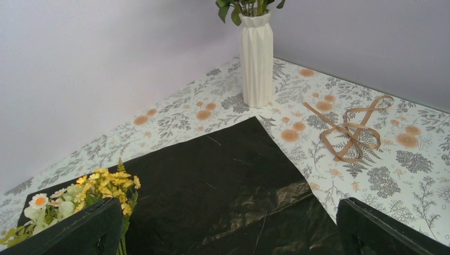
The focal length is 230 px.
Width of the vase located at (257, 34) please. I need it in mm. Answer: 77
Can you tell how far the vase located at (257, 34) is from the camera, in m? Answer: 0.501
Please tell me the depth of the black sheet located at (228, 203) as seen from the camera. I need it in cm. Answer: 43.7
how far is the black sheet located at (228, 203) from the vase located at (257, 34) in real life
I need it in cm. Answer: 35.9
